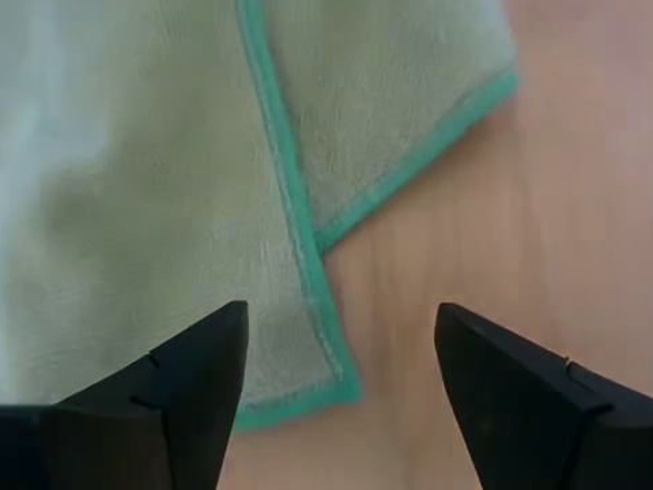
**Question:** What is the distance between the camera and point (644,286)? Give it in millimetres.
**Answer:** Roughly 114 mm from the viewpoint.

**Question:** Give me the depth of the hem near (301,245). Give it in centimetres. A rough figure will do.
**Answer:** It's 13 cm away.

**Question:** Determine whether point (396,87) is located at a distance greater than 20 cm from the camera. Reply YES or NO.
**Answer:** NO.

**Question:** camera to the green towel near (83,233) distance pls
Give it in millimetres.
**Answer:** Estimated at 139 mm.

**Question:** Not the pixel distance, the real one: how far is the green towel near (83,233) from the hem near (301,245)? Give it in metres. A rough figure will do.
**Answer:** Looks like 0.07 m.

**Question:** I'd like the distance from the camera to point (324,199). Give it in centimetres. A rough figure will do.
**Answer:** Maybe 13 cm.

